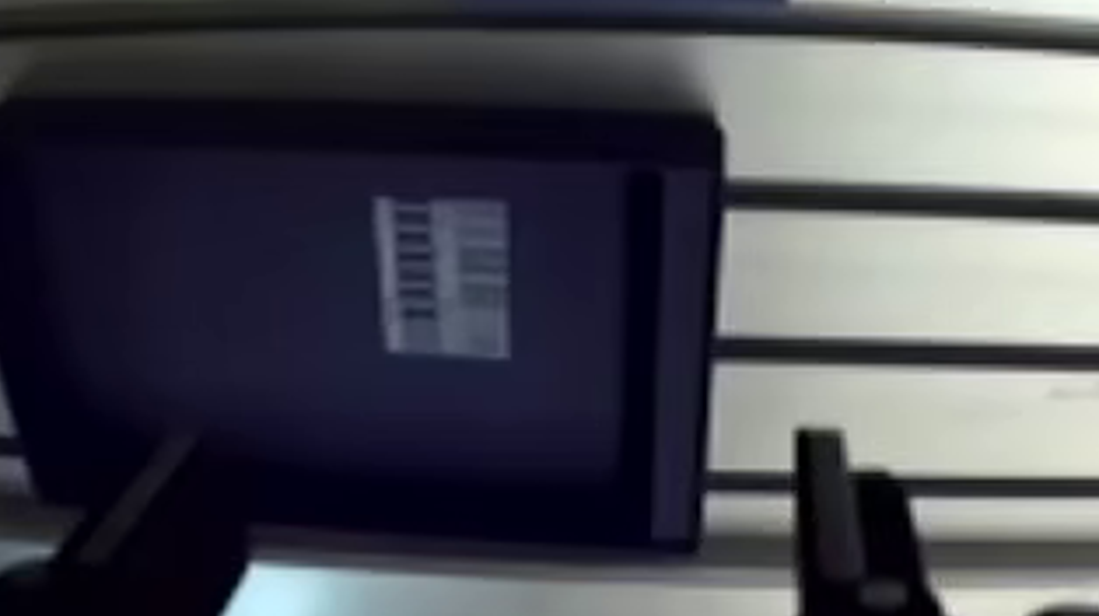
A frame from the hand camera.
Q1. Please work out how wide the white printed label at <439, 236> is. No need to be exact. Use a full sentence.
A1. The span of the white printed label at <439, 236> from edge to edge is 4 cm.

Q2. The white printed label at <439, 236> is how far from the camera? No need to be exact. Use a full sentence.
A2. The white printed label at <439, 236> is at a depth of 35 cm.

